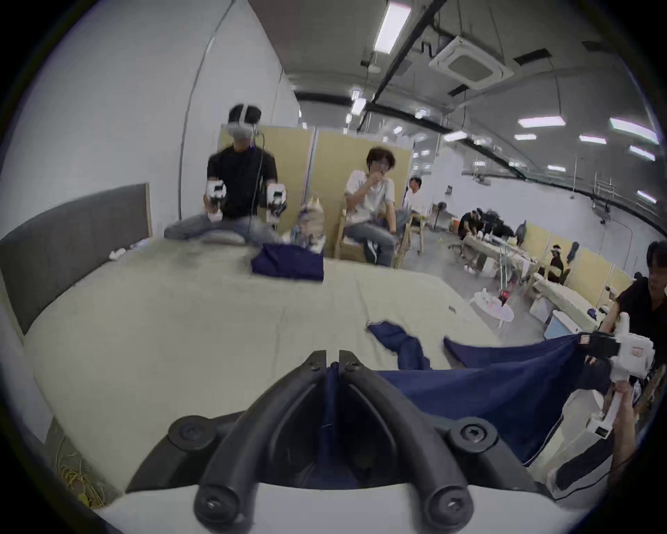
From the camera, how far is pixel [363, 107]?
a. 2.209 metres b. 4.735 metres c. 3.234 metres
b
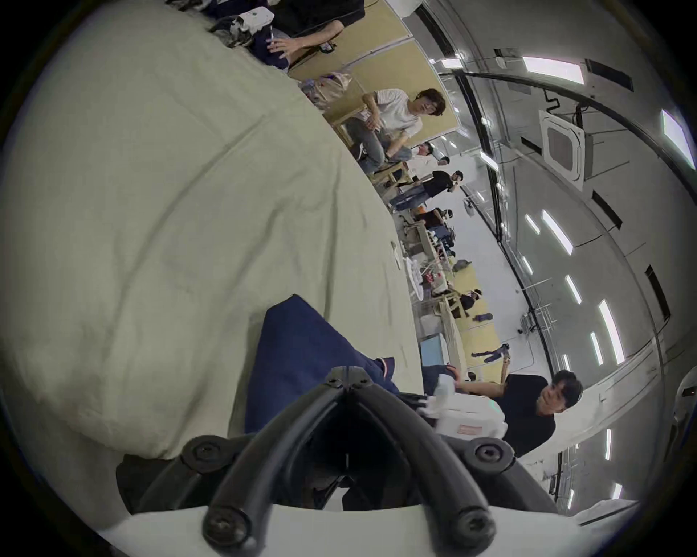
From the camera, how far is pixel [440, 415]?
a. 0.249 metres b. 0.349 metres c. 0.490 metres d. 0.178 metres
a
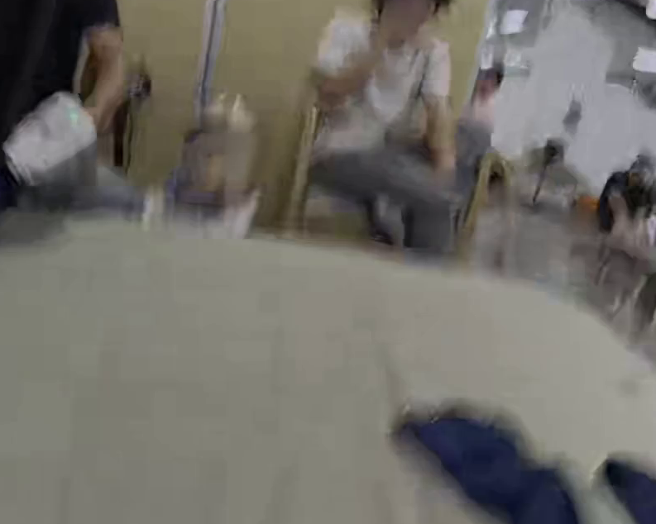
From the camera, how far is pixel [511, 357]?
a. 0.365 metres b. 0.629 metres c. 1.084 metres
b
